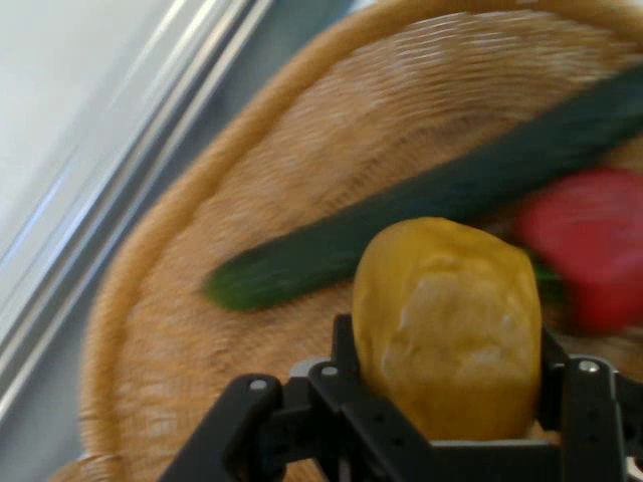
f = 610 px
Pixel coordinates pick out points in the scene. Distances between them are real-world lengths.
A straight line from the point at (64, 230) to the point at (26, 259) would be 38 millimeters long.
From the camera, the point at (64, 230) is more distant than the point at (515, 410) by 353 millimeters.
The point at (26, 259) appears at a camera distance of 494 millimeters.
